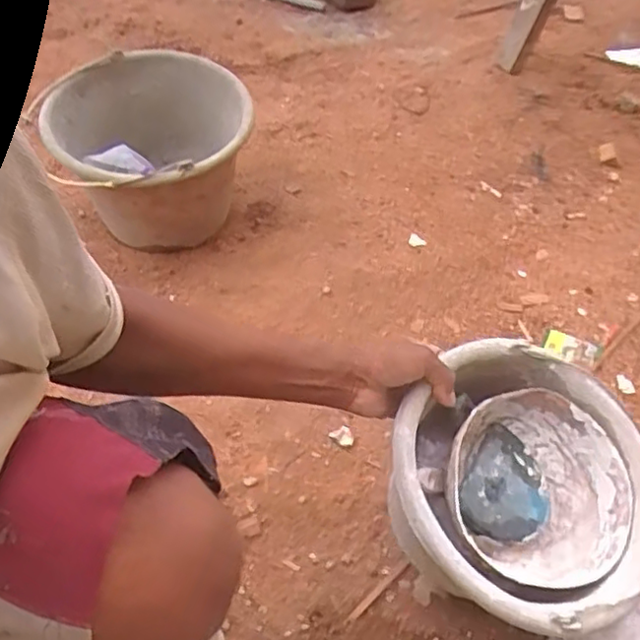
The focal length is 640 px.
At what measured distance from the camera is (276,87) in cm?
132.5

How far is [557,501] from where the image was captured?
2.081 ft

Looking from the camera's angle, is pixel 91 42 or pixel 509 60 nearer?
pixel 91 42

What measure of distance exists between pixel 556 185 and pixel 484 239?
0.887 ft

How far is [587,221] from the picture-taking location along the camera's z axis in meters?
1.129

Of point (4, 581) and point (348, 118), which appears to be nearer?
point (4, 581)

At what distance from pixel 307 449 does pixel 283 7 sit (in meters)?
1.335

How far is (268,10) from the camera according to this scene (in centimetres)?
162.6

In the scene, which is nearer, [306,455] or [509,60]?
[306,455]

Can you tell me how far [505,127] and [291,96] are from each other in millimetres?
446

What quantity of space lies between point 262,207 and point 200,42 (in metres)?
0.616

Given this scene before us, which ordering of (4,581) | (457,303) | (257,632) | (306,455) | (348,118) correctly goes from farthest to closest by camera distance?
(348,118) > (457,303) > (306,455) > (257,632) > (4,581)

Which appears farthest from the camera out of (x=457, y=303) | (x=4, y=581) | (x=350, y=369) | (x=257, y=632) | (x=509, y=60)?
(x=509, y=60)

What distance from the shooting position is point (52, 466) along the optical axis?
28.3 cm

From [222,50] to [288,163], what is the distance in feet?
1.488

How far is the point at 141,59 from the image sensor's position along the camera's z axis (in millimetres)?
951

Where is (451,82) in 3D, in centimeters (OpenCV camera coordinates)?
(28.8, -52.0, 140.5)

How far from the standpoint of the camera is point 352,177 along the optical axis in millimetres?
1126

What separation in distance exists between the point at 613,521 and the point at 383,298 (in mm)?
449

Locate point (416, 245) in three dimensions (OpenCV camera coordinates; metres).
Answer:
(0.154, -0.120, 1.033)

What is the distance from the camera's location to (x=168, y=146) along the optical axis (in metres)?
1.027

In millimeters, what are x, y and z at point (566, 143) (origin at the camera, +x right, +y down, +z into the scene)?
(501, -359, 1304)

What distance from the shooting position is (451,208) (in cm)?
110.6
